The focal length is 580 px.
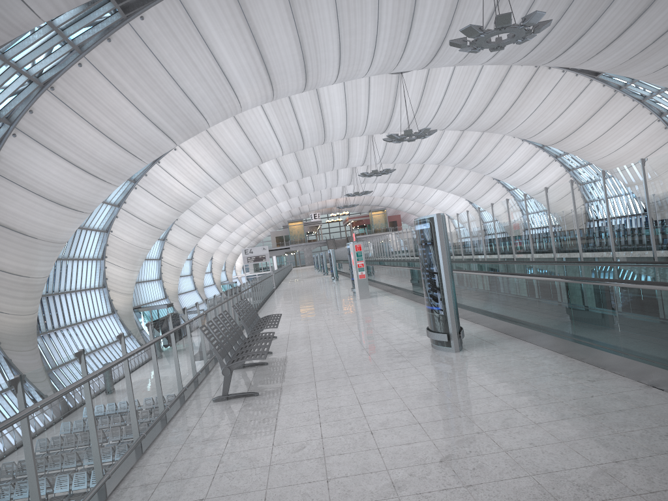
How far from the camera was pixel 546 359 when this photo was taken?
6.62m

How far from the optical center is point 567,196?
376 inches

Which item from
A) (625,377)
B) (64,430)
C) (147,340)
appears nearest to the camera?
(64,430)

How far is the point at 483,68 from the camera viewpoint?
4344 cm

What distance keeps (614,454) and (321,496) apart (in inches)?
74.8

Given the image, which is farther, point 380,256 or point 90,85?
point 380,256

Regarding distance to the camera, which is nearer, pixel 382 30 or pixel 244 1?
pixel 244 1

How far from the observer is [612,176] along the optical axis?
817 centimetres

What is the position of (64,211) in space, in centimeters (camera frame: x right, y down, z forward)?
(-1385, -203, 2971)

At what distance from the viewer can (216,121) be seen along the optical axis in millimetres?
33081

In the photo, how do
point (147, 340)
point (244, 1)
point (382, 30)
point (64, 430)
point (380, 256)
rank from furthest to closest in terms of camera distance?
1. point (380, 256)
2. point (382, 30)
3. point (244, 1)
4. point (147, 340)
5. point (64, 430)

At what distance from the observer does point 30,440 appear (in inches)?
131

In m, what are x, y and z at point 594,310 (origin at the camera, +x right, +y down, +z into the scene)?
(2.75, 0.63, 6.10)

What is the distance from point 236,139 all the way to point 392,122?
1346 centimetres

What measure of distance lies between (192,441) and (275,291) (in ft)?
86.4

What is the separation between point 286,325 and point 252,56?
1810 centimetres

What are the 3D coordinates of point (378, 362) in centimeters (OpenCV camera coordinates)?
(60, 151, 780)

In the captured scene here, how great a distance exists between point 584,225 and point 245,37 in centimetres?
2145

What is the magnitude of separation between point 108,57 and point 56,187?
741 cm

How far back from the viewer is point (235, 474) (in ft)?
14.1

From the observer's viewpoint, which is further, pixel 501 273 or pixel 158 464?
pixel 501 273

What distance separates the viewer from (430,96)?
45.9 meters

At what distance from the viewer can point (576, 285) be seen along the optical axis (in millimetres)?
6428
